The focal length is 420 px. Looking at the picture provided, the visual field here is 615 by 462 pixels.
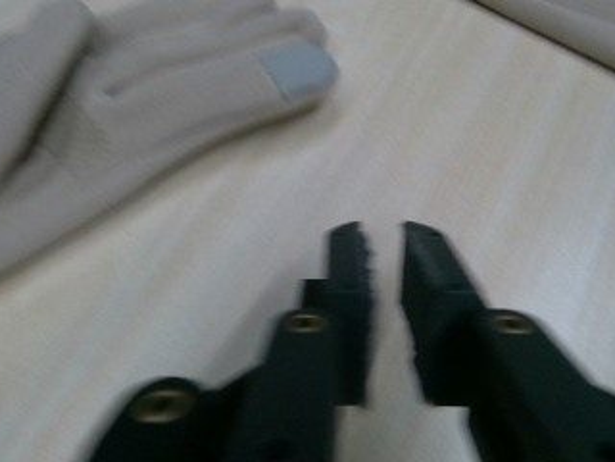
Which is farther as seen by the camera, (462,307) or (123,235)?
(123,235)

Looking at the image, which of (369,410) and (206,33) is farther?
(206,33)

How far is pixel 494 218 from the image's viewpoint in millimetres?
137

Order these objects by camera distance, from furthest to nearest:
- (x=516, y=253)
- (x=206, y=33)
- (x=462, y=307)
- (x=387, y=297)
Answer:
1. (x=206, y=33)
2. (x=516, y=253)
3. (x=387, y=297)
4. (x=462, y=307)

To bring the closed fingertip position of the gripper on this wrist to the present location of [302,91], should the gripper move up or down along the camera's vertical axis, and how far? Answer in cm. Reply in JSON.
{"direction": "up", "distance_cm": 5.5}

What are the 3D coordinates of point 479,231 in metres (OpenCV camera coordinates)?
(0.058, 0.000, 0.135)

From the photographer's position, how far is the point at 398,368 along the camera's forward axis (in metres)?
0.117

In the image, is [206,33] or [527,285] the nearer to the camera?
[527,285]

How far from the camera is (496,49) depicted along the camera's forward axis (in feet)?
0.569

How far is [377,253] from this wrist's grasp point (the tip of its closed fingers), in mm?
18

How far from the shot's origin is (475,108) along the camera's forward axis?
0.158 metres

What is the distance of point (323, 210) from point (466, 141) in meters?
0.061

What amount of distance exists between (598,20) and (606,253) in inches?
4.77

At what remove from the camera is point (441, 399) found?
0.076m

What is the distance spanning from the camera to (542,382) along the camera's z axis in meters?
0.053

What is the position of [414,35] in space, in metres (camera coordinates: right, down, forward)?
(0.047, -0.085, 0.178)

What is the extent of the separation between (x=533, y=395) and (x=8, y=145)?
149mm

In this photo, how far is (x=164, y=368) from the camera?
0.120m

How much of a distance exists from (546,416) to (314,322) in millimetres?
37

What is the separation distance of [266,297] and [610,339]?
106 mm

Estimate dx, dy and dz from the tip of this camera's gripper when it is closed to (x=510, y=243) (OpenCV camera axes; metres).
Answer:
(0.047, -0.003, 0.021)

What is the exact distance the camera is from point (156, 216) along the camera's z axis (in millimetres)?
140

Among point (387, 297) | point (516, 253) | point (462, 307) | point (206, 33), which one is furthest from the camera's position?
point (206, 33)

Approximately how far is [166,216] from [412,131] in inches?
3.61

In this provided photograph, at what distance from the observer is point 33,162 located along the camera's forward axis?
13.7 cm

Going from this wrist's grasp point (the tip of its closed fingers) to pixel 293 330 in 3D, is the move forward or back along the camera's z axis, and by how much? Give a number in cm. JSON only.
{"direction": "back", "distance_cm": 4.4}

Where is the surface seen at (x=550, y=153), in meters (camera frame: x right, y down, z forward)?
(0.091, -0.029, 0.148)
